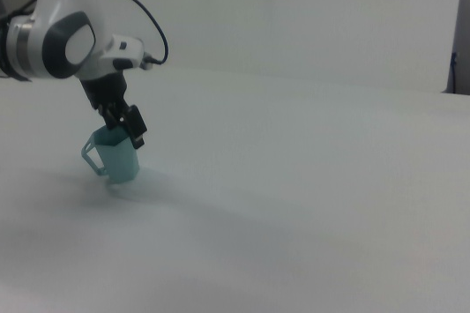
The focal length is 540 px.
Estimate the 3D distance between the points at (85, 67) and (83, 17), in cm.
10.1
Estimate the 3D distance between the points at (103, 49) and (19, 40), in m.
0.146
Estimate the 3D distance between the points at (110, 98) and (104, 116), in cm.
11.7
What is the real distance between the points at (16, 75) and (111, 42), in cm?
16.5
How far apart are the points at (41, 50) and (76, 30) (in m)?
0.059
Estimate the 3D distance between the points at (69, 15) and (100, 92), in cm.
17.0
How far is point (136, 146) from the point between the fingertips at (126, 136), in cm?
5.0
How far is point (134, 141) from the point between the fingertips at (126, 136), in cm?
5.4
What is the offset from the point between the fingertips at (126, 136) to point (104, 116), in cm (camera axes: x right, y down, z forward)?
-4.3, -3.7, 0.5
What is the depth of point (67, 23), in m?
0.775
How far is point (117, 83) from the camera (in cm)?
92.2
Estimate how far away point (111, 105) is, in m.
0.949
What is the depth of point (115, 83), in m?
0.919
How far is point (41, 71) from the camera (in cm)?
77.0
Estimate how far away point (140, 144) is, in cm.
98.3
